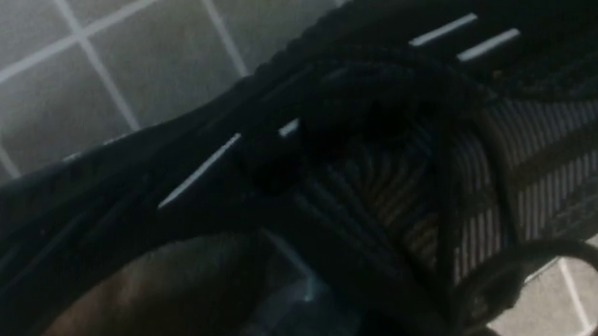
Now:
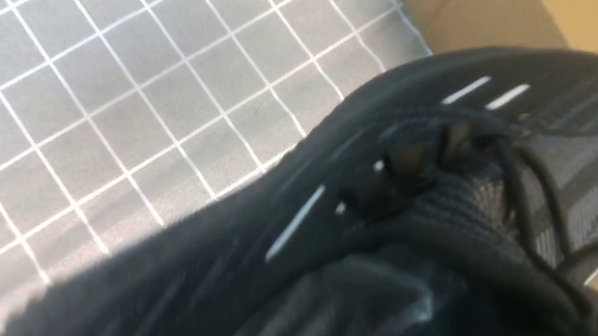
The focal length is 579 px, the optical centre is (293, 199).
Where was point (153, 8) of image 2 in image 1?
out of view
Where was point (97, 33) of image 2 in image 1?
out of view
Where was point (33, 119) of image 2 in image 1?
out of view
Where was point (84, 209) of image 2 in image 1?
out of view
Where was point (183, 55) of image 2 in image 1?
out of view
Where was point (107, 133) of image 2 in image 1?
out of view
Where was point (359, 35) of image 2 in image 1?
out of view
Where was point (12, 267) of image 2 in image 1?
out of view
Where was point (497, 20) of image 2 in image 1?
out of view
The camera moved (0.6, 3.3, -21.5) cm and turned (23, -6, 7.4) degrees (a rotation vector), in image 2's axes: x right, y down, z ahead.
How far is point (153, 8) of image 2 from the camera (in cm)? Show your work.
In image 1: out of view, so can't triangulate
Estimated depth ≈ 42.4 cm
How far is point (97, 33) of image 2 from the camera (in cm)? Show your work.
In image 1: out of view, so can't triangulate
Estimated depth ≈ 41.5 cm
